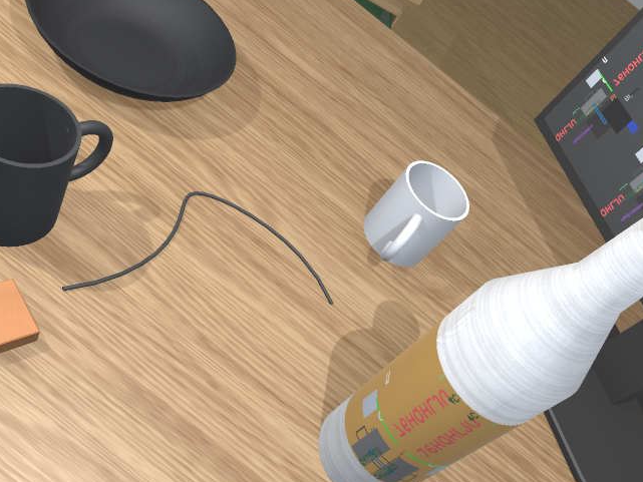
The real-world distance between the spot at x=559, y=308 and the mug near x=415, y=214 is approximately 26.6 centimetres.
How much farther the monitor near x=622, y=169 is than the bottle near x=505, y=355 from the camera: 30.1 centimetres.
With the block near x=2, y=316 set to zero depth, the mug near x=415, y=214 sits at 17.1 centimetres.
The picture puts the spot at x=174, y=227 at a depth of 53.0 centimetres.
